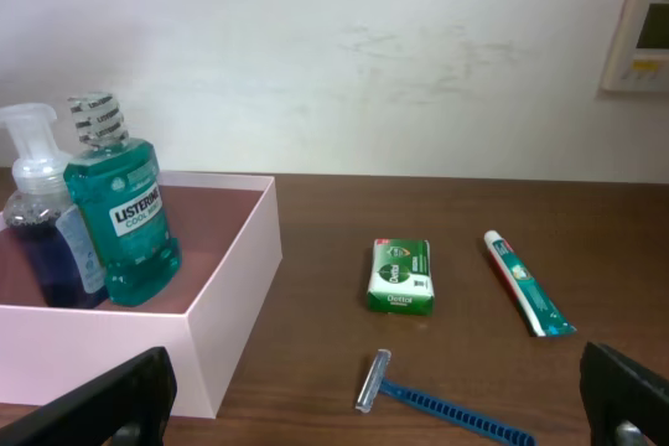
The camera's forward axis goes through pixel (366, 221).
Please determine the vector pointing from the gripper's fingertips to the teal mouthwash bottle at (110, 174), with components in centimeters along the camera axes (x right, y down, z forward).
(-19.3, -7.1, 20.7)
